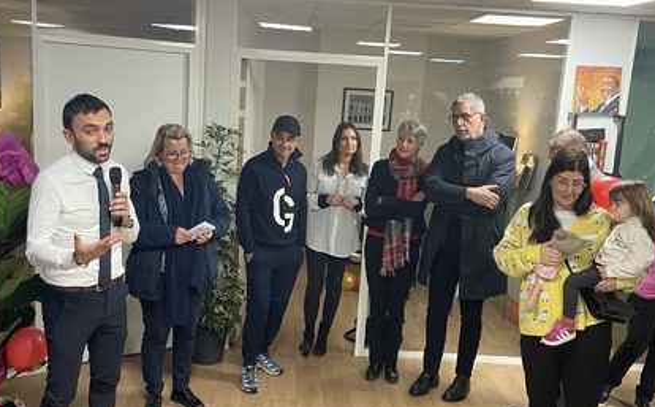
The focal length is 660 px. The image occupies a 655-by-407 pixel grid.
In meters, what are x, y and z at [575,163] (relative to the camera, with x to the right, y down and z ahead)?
(1.09, -0.17, 2.97)

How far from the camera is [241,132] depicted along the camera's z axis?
4853mm

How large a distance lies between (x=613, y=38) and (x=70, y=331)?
4.10m

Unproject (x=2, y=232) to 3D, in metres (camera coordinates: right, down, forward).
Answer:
(-1.50, 0.13, 3.03)

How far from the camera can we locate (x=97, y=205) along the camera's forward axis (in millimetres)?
2781

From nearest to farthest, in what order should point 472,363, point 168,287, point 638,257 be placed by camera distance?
point 638,257, point 168,287, point 472,363

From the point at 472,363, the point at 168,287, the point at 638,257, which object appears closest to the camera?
the point at 638,257

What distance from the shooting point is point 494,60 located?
4.92m

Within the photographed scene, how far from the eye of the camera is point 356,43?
15.7 feet

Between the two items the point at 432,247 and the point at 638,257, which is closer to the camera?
the point at 638,257

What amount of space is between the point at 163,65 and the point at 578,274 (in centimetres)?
298

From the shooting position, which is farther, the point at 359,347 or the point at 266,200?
the point at 359,347

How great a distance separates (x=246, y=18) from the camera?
16.1 feet

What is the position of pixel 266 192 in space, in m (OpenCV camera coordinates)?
(-0.38, -0.07, 4.09)

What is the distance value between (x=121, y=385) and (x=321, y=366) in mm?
1368

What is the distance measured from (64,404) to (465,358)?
250 centimetres

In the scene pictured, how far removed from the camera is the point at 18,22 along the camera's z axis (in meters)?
3.95

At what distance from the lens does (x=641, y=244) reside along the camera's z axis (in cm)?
288

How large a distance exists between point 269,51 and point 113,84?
1090 mm

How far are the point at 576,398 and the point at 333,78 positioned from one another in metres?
2.79

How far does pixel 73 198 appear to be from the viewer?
271 centimetres

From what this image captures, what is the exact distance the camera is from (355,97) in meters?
4.85

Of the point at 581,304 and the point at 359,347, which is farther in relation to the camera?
the point at 359,347
